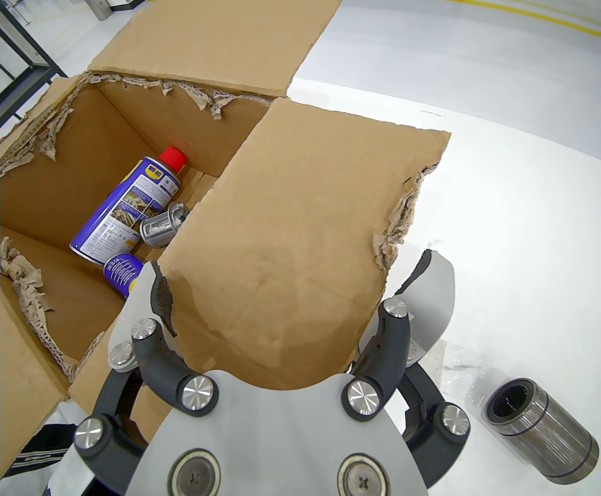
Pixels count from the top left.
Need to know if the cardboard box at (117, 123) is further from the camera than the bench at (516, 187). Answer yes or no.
yes
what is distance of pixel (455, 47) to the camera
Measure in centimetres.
around 128.5 centimetres
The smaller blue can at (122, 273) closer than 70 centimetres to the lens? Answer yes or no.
yes
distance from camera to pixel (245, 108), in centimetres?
around 19.4 centimetres
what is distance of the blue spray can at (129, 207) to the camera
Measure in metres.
around 0.308 metres
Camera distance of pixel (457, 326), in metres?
around 0.225 metres
